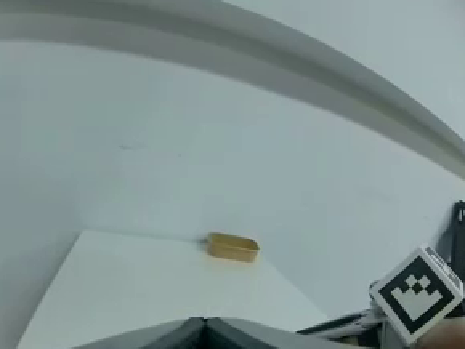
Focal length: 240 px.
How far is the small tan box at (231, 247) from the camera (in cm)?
77.5
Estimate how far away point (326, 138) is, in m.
0.891
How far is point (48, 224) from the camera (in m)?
0.724
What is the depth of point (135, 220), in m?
0.788
